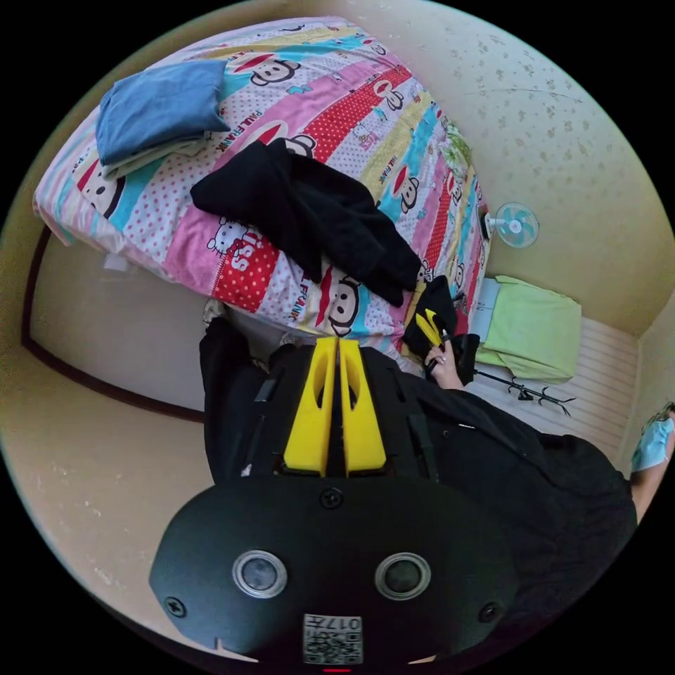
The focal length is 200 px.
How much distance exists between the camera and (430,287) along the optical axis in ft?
2.167

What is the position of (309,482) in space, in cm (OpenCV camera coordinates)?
(-0.9, 4.1, 5.1)

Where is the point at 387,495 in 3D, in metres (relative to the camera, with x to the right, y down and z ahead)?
(0.014, 0.044, 0.047)

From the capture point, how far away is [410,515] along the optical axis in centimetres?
4.2

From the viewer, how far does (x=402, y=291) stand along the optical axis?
0.643 meters

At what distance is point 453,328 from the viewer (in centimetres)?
73.6

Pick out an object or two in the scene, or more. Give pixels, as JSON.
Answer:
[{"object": "bed", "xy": [365, 112]}, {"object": "black pants", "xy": [309, 211]}]

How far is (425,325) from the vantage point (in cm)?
65.2

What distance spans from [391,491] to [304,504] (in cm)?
2.6

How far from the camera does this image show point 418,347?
696 millimetres

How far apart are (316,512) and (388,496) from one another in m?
0.021

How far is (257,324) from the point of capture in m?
0.918

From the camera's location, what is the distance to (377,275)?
544mm
